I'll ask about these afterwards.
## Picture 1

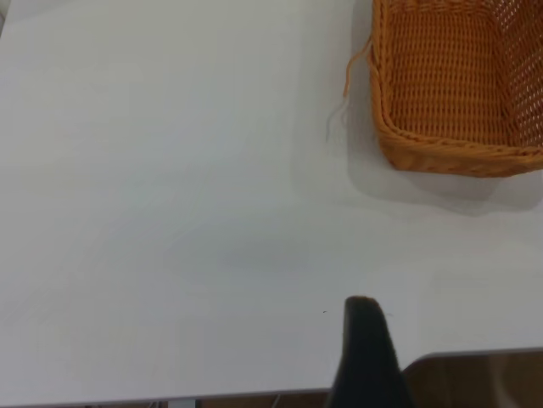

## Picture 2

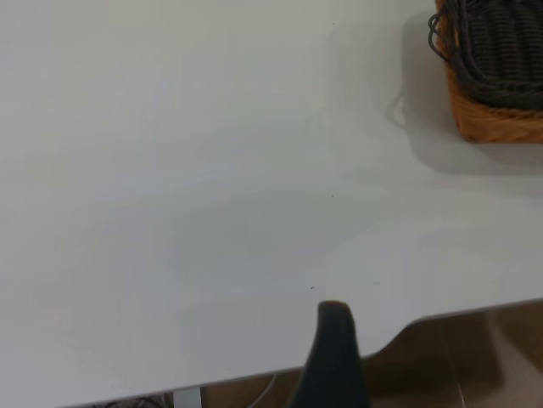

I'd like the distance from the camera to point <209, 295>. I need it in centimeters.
roughly 44.6 cm
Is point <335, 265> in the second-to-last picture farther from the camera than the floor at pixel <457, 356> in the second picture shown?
no
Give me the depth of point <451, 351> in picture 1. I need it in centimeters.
roughly 44.2 cm
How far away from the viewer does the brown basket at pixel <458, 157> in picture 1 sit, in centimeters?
roughly 46.0 cm
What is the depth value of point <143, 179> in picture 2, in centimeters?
roughly 49.3 cm
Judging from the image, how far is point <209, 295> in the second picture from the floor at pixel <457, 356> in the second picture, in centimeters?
roughly 70.0 cm
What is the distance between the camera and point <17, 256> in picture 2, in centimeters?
roughly 46.3 cm
